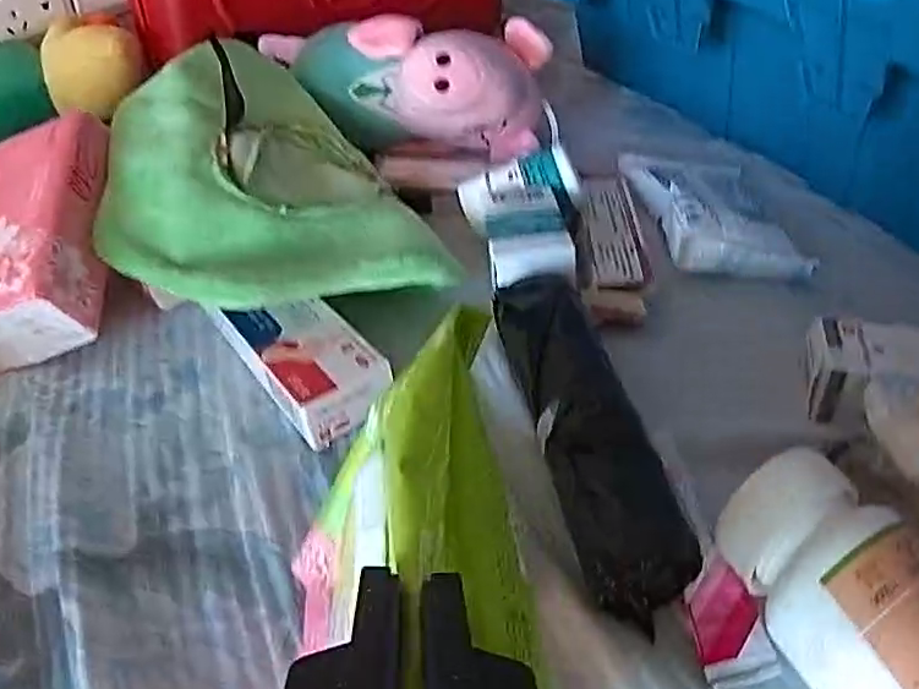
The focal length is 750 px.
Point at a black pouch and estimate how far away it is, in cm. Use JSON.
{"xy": [589, 441], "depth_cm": 23.7}
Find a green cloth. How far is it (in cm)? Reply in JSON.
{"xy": [245, 196], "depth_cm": 33.4}
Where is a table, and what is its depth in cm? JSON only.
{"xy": [12, 553], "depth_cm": 26.2}
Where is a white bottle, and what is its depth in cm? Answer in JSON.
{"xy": [869, 613], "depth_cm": 15.7}
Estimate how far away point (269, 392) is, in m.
0.305
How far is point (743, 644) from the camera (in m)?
0.202
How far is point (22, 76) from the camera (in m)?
0.489
